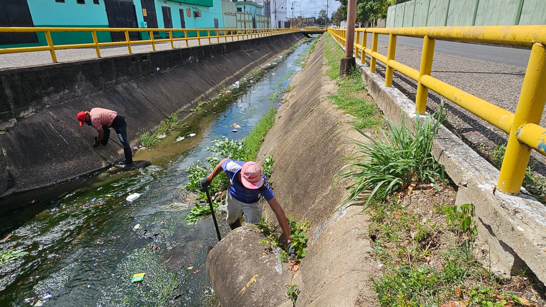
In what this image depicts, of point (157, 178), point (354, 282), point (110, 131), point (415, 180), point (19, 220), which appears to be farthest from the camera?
point (110, 131)

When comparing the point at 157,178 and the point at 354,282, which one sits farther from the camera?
the point at 157,178

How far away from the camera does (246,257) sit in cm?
313

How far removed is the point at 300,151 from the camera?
16.7ft

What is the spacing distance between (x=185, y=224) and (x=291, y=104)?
5904 millimetres

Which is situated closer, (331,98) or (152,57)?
(331,98)

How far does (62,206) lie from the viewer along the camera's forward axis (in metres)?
5.33

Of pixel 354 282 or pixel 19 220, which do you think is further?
pixel 19 220

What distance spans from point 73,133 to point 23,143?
3.17 feet

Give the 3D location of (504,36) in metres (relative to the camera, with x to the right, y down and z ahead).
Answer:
(1.44, -0.73, 1.93)

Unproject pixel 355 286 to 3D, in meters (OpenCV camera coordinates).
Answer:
(0.55, 0.88, 2.05)

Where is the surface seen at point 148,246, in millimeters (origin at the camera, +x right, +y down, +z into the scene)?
(-1789, 1339, 4453)

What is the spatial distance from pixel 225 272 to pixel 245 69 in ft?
59.6

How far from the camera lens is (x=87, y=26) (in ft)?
52.5

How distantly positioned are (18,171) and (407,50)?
11825 millimetres

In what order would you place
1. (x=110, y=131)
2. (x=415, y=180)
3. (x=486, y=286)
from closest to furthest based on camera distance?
(x=486, y=286) < (x=415, y=180) < (x=110, y=131)

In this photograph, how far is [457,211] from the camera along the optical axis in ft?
7.42

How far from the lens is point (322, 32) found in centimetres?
6091

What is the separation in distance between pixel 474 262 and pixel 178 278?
324 cm

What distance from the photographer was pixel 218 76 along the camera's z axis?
1588cm

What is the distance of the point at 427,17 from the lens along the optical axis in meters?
23.0

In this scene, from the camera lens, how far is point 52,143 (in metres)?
6.59

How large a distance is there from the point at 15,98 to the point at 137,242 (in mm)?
4567
